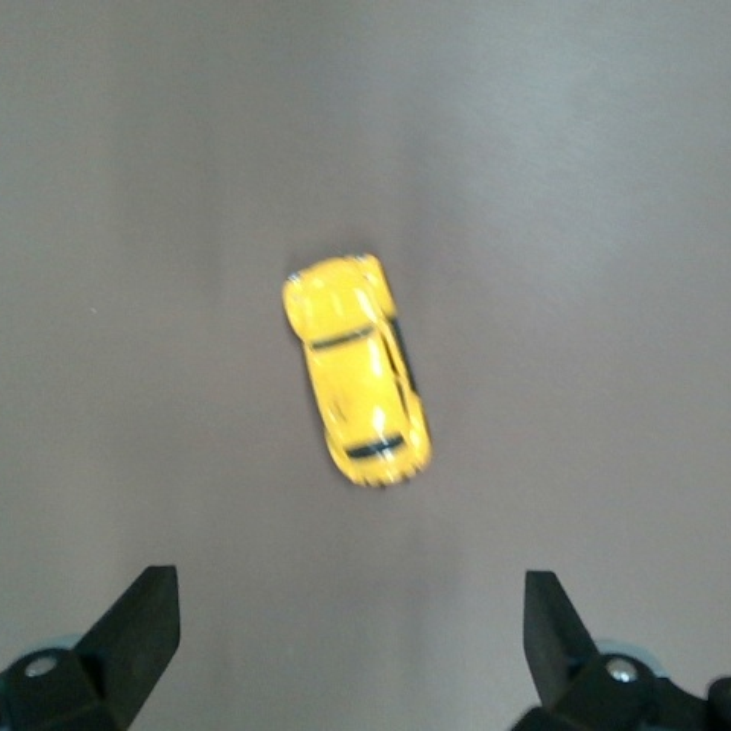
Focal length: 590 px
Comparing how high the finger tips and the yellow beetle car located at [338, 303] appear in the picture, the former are lower.
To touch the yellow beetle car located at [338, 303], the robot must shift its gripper 0.012 meters to the left, 0.076 meters up and 0.096 meters forward.
